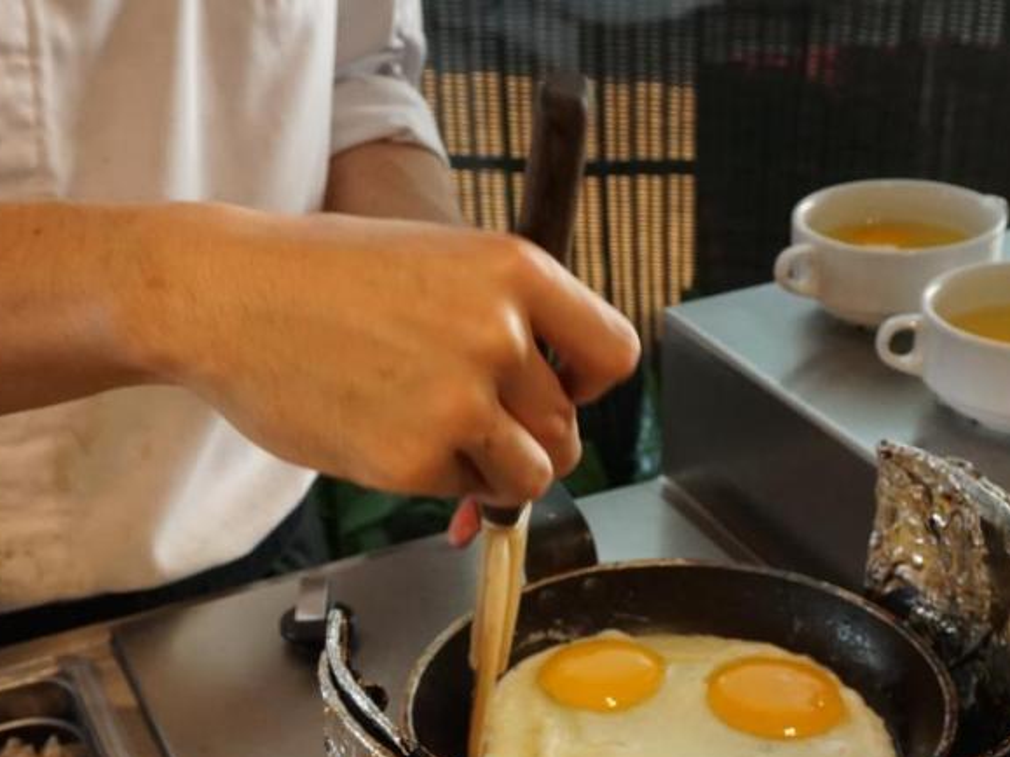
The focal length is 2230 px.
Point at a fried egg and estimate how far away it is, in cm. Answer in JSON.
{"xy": [684, 728], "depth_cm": 77.6}
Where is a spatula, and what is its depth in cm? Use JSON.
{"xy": [515, 518], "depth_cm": 71.9}
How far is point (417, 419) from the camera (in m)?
0.664
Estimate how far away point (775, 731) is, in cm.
76.8
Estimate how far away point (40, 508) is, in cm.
95.1
